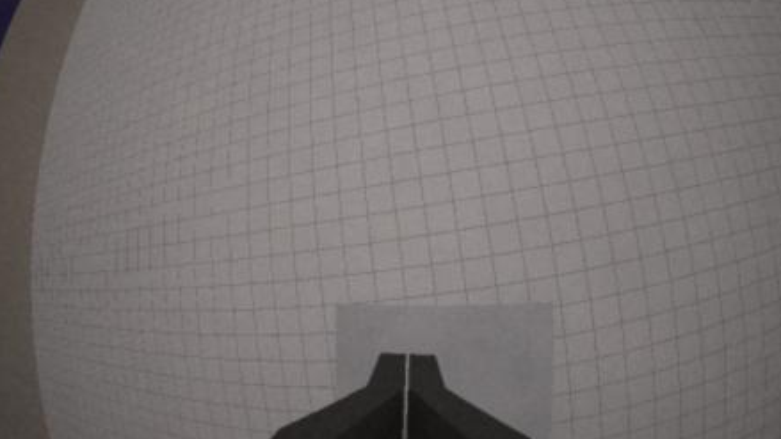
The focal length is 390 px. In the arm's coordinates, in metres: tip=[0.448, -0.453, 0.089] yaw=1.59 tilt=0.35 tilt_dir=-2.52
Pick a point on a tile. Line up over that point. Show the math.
Tile: pixel (472, 361)
Where the gripper would land: (430, 352)
Offset right in the picture ~ 0.019 m
Offset up in the picture ~ -0.003 m
Picture right, in the arm's axes = (cos(yaw), sin(yaw)) = (cos(1.59), sin(1.59)) = (-0.019, 1.000)
Picture up, in the arm's axes = (-sin(yaw), cos(yaw)) = (-1.000, -0.019)
Move = offset right * picture right + offset up * picture up = 0.019 * (-0.019, 1.000) + (-0.003) * (-1.000, -0.019) = (0.003, 0.019) m
New position = tip + move = (0.448, -0.453) + (0.003, 0.019) = (0.451, -0.434) m
Distance to move = sqrt(0.003**2 + 0.019**2) = 0.019 m
Lined up before moving (within 0.02 m)? 0.019 < 0.02, so yes
